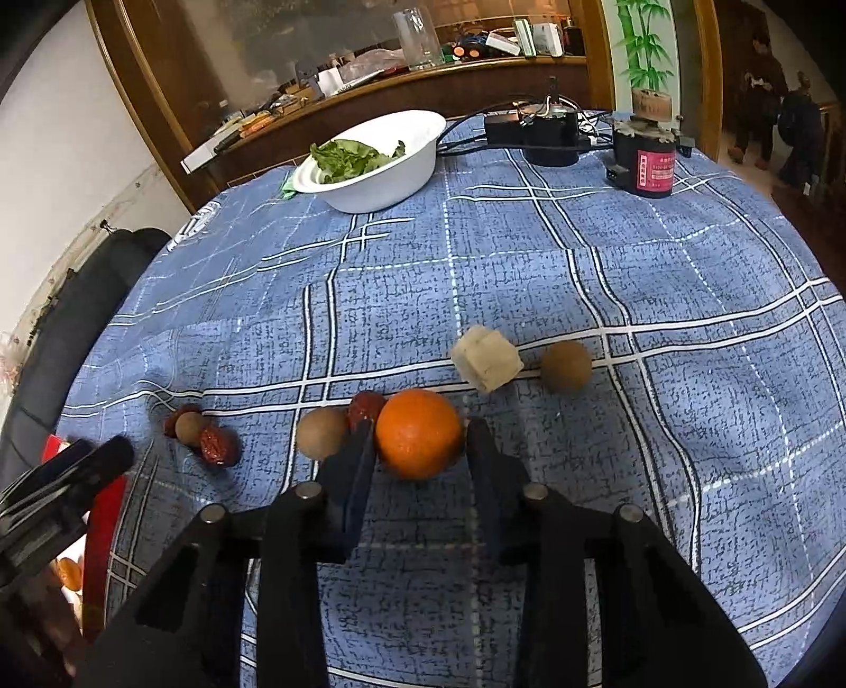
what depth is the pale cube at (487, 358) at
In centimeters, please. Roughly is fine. I'd say 12 cm.
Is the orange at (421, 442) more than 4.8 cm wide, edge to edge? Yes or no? no
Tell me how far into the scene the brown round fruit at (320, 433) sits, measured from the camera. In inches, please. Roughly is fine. I'd estimate 5 in.
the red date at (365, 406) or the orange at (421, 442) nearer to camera The closer one is the orange.
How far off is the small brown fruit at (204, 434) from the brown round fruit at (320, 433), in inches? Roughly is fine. approx 3 in
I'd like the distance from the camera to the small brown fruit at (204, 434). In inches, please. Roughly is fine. Estimated at 6 in.
